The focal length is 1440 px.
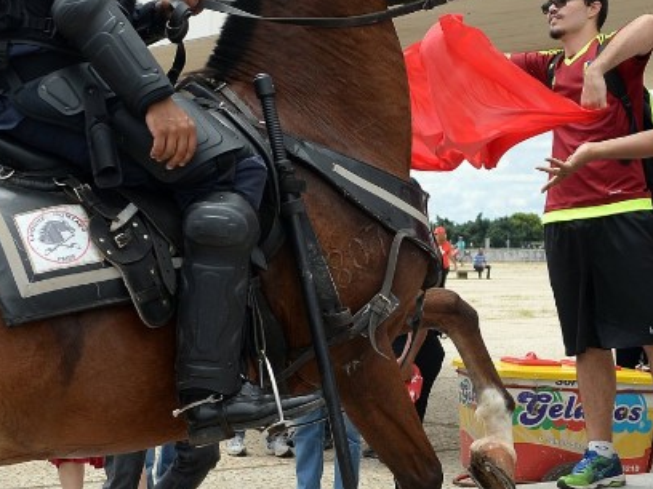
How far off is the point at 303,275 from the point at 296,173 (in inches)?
13.4

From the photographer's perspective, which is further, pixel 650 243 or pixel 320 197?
pixel 650 243

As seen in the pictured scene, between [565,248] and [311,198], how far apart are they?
331cm

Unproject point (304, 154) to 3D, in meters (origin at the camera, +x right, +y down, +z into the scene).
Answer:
(-0.06, -0.27, 4.24)

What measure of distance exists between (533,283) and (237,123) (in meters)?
52.8

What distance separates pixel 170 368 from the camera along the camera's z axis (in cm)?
398

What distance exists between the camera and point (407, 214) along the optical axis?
434cm

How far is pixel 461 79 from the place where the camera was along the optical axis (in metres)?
6.87

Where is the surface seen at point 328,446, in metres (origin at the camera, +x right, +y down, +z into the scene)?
(0.02, 1.57, 11.13)

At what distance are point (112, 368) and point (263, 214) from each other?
1.98ft

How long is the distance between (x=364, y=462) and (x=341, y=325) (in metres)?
6.91

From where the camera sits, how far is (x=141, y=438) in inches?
159

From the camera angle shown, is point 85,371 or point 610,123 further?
point 610,123

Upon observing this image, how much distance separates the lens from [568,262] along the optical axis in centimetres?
727

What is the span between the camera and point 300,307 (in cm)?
417

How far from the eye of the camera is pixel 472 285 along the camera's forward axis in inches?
2215

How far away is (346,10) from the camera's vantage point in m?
4.50

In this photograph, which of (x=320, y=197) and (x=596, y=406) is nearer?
(x=320, y=197)

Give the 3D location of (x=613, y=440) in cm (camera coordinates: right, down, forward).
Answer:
(159, 109, 797)

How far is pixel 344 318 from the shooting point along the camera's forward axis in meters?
4.15

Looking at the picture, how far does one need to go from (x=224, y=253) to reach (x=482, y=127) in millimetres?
3196
